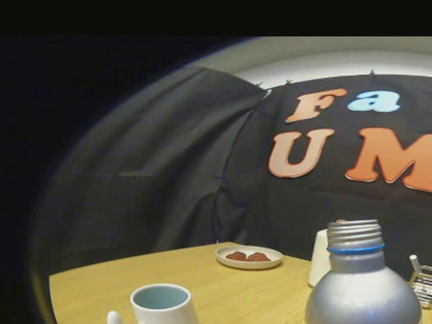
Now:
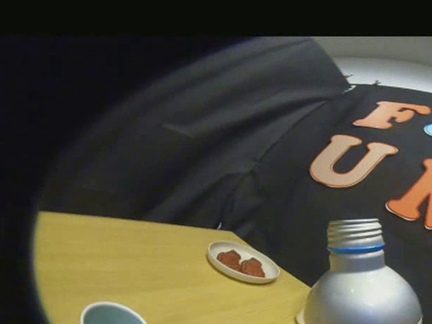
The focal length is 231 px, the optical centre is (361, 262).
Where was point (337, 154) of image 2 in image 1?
[286, 150]
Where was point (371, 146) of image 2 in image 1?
[310, 134]
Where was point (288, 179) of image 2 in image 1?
[255, 184]
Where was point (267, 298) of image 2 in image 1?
[280, 276]
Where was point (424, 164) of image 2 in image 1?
[361, 134]
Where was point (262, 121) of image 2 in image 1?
[213, 145]
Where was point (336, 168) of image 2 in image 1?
[290, 161]
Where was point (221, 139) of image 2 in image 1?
[185, 171]
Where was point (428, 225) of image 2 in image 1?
[388, 180]
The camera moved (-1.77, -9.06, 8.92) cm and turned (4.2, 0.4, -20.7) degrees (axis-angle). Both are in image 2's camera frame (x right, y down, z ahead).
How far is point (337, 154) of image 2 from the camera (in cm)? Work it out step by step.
Match in image 1: (286, 150)
Lens distortion: too large to triangulate
Depth by eye ≈ 79.1 cm
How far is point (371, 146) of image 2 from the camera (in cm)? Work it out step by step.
Match in image 1: (310, 134)
Lens distortion: too large to triangulate
Depth by eye ≈ 74.9 cm
